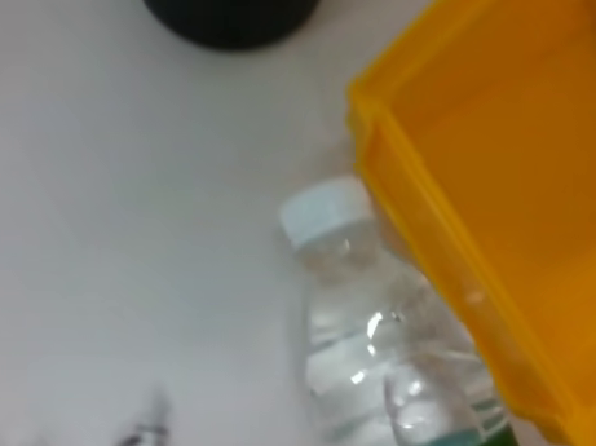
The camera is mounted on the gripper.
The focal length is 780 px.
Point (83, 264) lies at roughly 29.0 centimetres from the camera.
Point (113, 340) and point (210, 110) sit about 9.8 centimetres from each other.
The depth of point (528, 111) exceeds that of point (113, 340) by 4.4 centimetres.
